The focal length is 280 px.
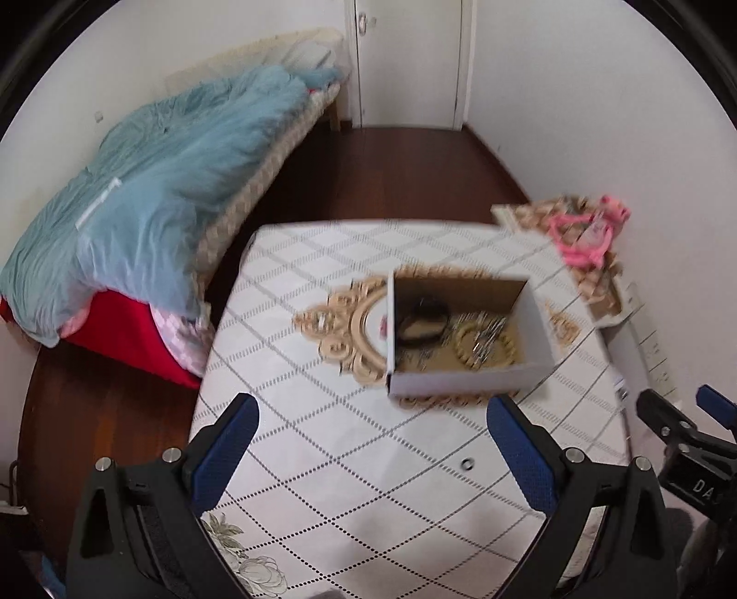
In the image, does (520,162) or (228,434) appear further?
(520,162)

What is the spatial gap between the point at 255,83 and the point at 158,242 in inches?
52.42

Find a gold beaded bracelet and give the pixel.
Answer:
(486, 346)

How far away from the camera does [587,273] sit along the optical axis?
71.0 cm

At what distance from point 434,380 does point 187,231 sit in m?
0.445

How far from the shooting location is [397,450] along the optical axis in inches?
10.68

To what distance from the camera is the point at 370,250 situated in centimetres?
44.5

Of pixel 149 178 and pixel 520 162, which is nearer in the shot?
pixel 149 178

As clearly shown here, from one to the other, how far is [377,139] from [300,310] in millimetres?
1946

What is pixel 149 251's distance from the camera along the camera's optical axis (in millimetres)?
332

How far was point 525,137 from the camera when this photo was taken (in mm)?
1100

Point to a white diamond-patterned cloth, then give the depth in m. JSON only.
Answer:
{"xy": [369, 507], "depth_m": 0.236}

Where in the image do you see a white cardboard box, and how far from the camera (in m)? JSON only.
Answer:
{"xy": [465, 383], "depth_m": 0.269}

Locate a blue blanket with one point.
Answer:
(138, 194)

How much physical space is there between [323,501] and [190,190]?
532 mm

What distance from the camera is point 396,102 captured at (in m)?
1.833

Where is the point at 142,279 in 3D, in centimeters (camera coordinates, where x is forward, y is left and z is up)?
(33.4, 35.8, 5.2)

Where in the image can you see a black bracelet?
(422, 323)

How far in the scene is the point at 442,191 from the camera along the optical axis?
136.1 cm

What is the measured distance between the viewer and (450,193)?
1353mm

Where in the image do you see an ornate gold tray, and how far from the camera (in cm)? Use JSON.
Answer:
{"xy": [350, 323], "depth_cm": 36.6}

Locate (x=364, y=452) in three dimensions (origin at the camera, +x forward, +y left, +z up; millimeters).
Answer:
(271, 7, -146)
